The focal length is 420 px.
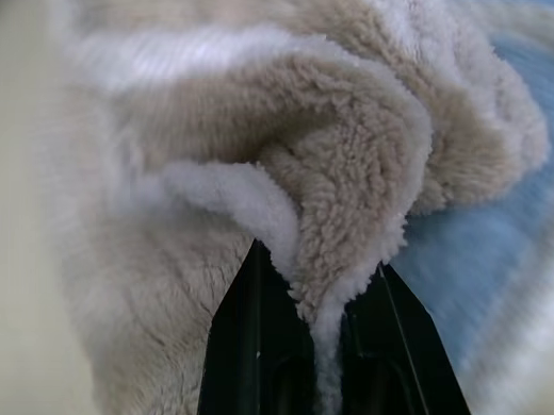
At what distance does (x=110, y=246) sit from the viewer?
10.6cm

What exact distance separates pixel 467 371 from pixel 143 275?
0.239 feet

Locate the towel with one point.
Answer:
(277,134)

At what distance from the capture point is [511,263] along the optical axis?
0.085 m

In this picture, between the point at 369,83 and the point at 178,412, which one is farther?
the point at 178,412

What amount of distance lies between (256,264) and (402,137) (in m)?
0.029

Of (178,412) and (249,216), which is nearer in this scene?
(249,216)

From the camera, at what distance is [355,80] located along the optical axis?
66 mm

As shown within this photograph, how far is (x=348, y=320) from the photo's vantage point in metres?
0.062

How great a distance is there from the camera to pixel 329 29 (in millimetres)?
76

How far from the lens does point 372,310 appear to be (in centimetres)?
6.2

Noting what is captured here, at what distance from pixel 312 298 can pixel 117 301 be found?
0.062 meters

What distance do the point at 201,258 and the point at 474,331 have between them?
0.058m

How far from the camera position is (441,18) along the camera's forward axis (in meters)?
0.080

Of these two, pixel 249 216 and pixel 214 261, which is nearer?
pixel 249 216

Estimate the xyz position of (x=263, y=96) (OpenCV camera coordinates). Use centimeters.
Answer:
(-0.2, -1.9, 7.2)

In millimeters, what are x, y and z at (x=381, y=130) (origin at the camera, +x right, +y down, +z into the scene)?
(16, -12, 64)

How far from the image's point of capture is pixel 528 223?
0.280ft
